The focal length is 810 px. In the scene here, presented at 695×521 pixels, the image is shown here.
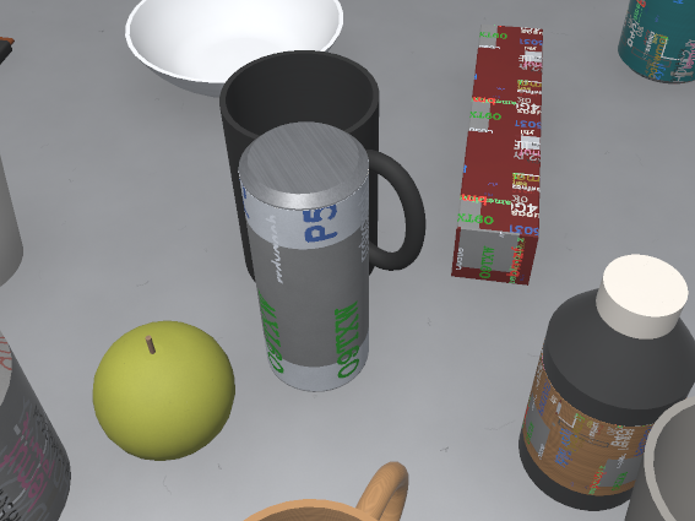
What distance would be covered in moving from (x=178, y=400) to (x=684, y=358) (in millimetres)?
205

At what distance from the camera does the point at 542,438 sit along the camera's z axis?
0.346 m

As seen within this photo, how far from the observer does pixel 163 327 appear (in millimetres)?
365

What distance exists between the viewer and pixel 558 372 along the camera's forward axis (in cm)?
31.3

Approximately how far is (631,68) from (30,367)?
45.0 centimetres

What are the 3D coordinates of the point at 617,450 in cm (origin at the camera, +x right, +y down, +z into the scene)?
(10.8, 7.6, 32.1)

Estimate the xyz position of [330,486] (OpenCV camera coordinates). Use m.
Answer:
(-0.008, 0.104, 0.372)

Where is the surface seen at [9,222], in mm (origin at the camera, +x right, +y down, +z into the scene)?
(-187, -21, 446)

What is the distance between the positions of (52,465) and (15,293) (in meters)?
0.142

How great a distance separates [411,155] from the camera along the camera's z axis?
530 mm

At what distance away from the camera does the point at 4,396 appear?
0.301 m

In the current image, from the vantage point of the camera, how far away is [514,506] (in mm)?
363

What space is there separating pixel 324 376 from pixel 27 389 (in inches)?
5.31

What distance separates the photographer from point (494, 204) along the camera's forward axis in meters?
0.439

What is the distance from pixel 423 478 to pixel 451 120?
10.65 inches

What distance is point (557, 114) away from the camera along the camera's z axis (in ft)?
1.827

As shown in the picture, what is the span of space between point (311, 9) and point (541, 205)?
9.59 inches

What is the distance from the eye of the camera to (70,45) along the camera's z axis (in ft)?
2.056
